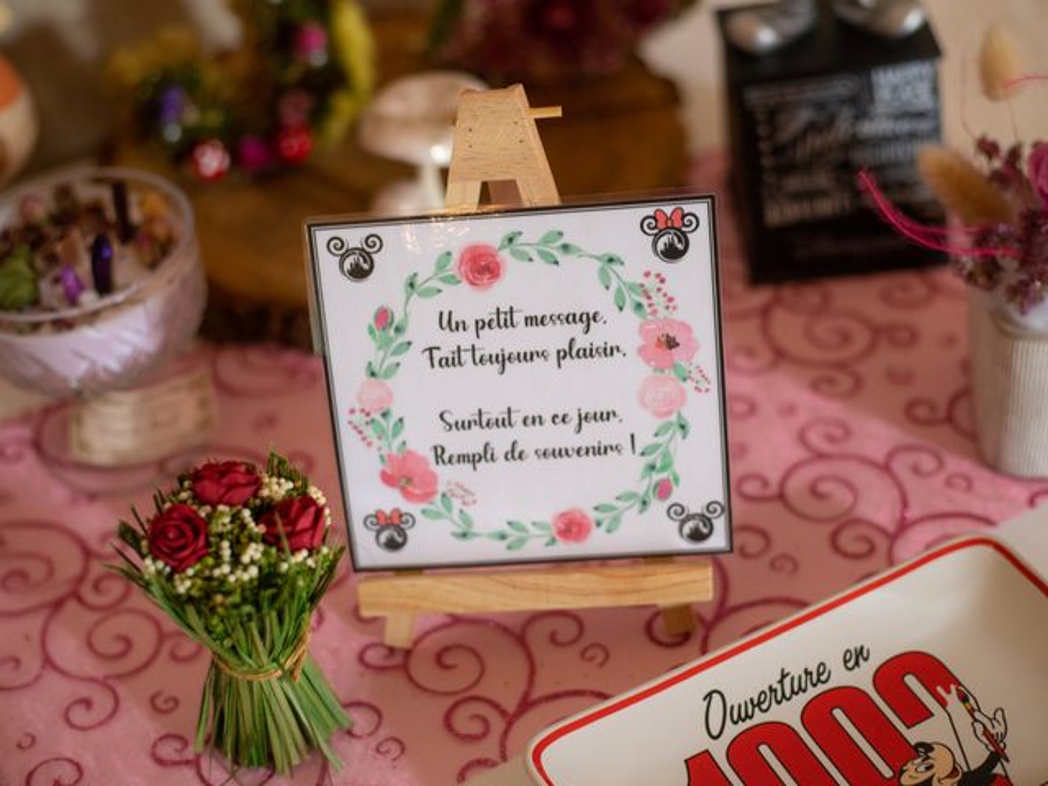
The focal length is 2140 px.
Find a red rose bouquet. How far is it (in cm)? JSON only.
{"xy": [246, 603], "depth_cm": 58.4}
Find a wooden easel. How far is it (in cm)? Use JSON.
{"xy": [554, 587], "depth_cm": 65.6}
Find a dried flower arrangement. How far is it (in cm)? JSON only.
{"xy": [988, 197], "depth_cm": 68.5}
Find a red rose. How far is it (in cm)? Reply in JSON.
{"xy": [225, 482], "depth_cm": 59.2}
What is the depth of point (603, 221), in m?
0.61
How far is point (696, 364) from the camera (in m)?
0.62
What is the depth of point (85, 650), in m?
0.69
